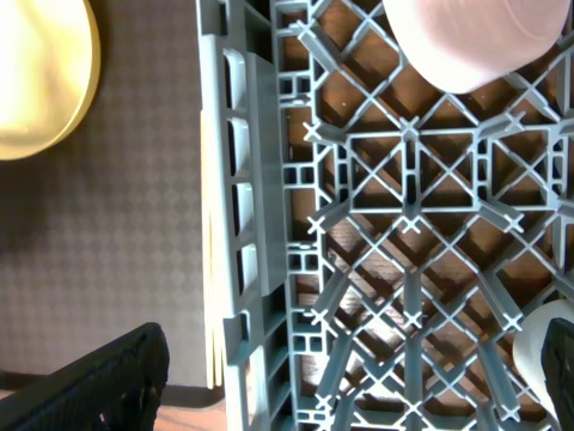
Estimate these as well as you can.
The in-plane displacement between the gripper axis and the pinkish bowl near (476, 35) amounts to 0.06m to the right and 0.07m up.
Along the camera's viewing axis, the plate near (28, 72) is 0.33m out.
The horizontal offset in the image from the tool tip to the cup near (530, 344) is 0.12m to the right.
The cup near (530, 344) lies ahead of the gripper tips, along the gripper axis, by 0.13m.
The side of the gripper that the plate near (28, 72) is on is the left.
The approach-axis offset between the TCP and the pinkish bowl near (476, 35) is 0.13m.
